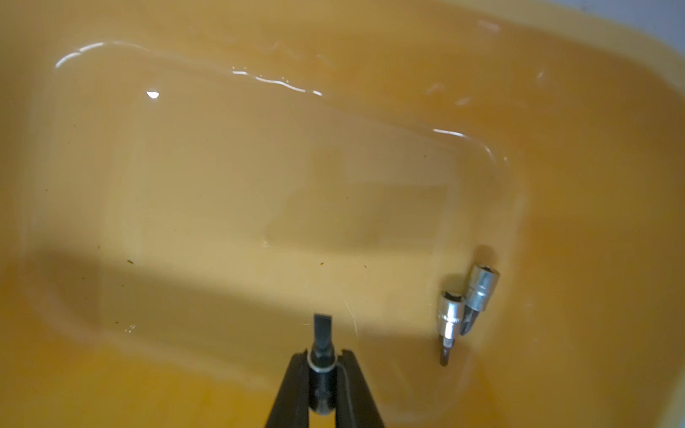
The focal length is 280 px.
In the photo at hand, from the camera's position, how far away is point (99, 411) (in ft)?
0.363

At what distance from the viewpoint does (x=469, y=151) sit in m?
0.126

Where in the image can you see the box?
[574, 143]

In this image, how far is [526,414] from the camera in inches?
4.50

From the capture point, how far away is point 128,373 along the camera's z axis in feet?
0.415

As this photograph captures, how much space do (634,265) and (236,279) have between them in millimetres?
142

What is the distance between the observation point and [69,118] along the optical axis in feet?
0.374

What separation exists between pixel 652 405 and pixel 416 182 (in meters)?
0.089

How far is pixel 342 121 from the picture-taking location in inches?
4.80

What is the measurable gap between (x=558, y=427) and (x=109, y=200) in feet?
0.640

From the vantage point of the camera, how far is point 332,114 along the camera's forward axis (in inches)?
4.76

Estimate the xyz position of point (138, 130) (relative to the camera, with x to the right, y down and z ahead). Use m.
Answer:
(-0.091, -0.035, 0.118)

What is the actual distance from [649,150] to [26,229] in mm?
227

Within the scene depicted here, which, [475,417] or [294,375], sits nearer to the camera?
[294,375]

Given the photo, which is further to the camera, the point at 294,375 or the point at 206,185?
the point at 206,185

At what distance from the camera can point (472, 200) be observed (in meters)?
0.131

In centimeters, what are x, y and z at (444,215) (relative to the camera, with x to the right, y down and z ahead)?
(4.5, 0.0, 13.2)

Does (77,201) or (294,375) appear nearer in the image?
(294,375)
